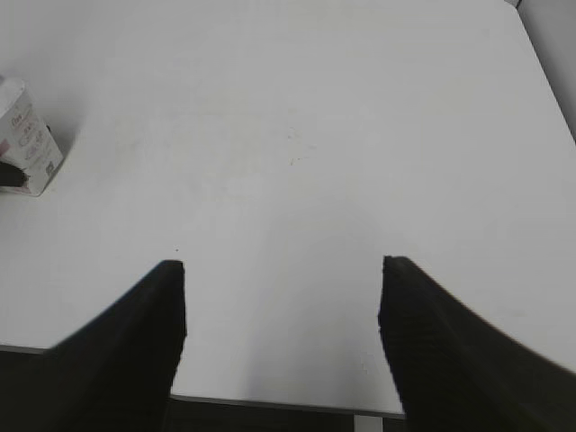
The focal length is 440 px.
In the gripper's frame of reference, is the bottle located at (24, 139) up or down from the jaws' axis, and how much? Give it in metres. down by 0.036 metres
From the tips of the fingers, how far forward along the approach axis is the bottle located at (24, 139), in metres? 0.267 metres
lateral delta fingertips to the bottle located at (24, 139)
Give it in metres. left by 0.214 metres
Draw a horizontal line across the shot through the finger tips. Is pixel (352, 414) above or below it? below
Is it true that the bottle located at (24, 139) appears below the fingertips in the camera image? no
